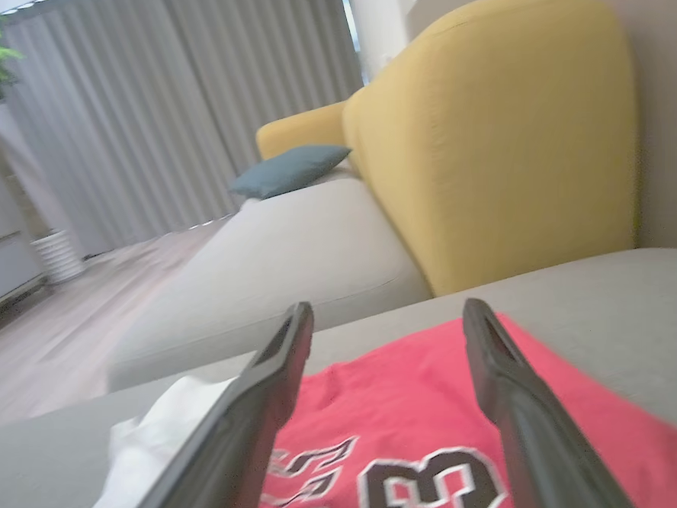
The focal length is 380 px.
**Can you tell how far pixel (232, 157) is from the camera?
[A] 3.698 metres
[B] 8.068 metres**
[A] 3.698 metres

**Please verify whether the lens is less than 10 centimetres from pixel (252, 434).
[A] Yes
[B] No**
[A] Yes

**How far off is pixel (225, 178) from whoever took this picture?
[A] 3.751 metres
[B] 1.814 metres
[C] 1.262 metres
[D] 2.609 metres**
[A] 3.751 metres

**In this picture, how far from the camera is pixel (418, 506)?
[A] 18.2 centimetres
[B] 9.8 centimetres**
[A] 18.2 centimetres

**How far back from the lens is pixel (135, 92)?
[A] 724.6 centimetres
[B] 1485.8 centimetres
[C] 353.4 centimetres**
[C] 353.4 centimetres

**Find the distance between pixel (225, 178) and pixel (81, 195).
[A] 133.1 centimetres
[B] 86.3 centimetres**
[A] 133.1 centimetres

